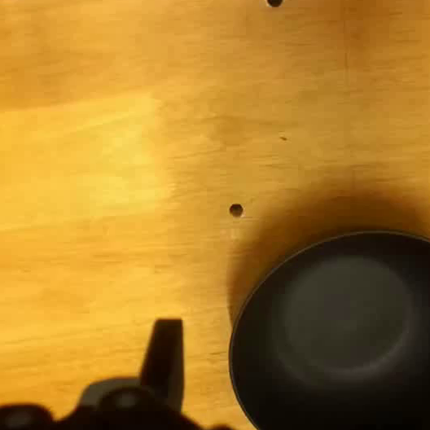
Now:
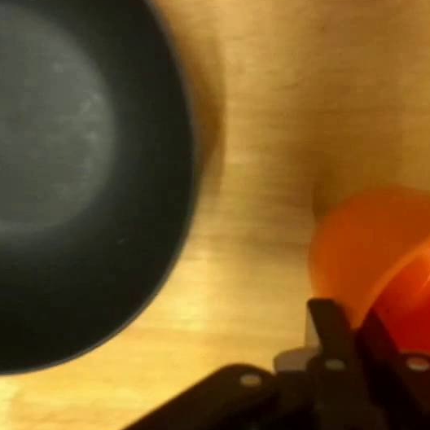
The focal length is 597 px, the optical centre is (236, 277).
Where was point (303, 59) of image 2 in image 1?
out of view
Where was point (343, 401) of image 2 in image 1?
on the gripper
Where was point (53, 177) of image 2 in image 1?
[373, 342]
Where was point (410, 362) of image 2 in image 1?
on the gripper
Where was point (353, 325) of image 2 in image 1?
on the gripper
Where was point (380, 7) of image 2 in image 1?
out of view
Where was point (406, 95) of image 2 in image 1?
out of view
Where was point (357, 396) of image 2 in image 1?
on the gripper
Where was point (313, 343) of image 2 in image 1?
on the gripper
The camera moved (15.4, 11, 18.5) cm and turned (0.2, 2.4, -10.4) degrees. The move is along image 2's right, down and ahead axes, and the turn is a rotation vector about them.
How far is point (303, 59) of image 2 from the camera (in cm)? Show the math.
Match in image 1: out of view, so can't triangulate
Depth ≈ 24.6 cm
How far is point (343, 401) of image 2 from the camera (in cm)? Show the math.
Match in image 1: it moves with the camera, so can't triangulate
Depth ≈ 10.8 cm
